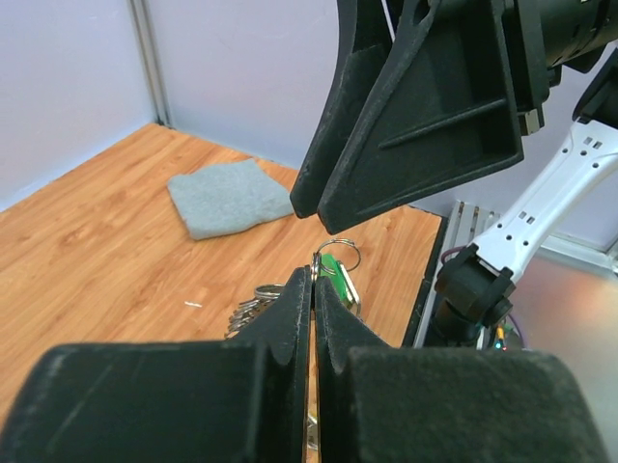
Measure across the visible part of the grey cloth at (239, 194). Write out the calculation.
Real span ≈ 19.0 cm
Edge pixels: (179, 212), (278, 183)
Span in the image = √((278 - 179)² + (212 - 183)²) = 103 px
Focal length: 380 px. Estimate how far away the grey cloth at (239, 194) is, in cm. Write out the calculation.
Distance from the camera = focal length · real span / span in the image = 380 · 19.0 / 103 = 70.1 cm
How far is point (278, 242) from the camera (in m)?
0.650
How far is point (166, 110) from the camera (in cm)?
92.4
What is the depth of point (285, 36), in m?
0.697
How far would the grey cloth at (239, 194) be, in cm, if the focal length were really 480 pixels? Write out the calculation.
Distance from the camera = focal length · real span / span in the image = 480 · 19.0 / 103 = 88.5 cm
